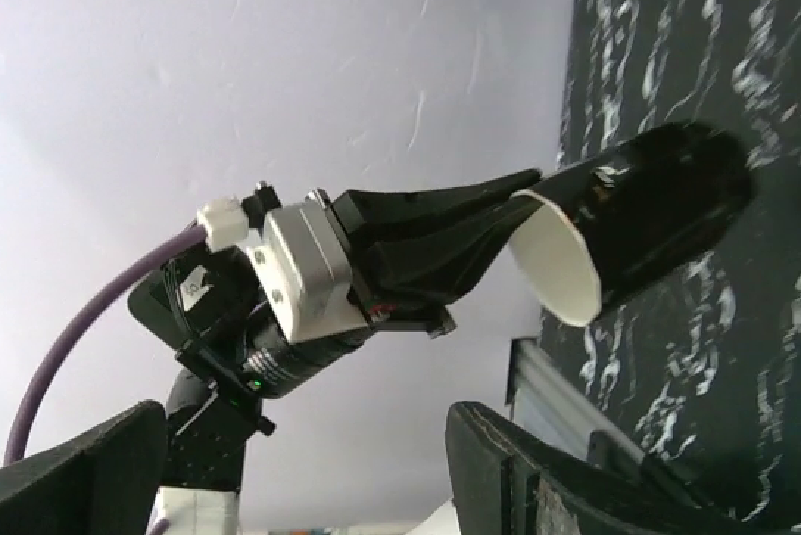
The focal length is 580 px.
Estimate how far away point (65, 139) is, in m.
0.61
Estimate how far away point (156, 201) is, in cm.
63.7
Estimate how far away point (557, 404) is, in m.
0.64
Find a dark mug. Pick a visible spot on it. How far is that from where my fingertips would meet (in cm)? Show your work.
Where the fingertips would meet: pixel (306, 411), depth ≈ 14.9 cm
Dark mug: pixel (629, 214), depth ≈ 28.2 cm
Forward = object depth - fingertip depth = 28.2 - 14.9 = 13.3 cm
Right of the fingertips ≈ 15.1 cm
Down from the fingertips ≈ -8.1 cm
Straight-line distance = √(forward² + right² + down²) = √(13.3² + 15.1² + (-8.1)²) = 21.7 cm
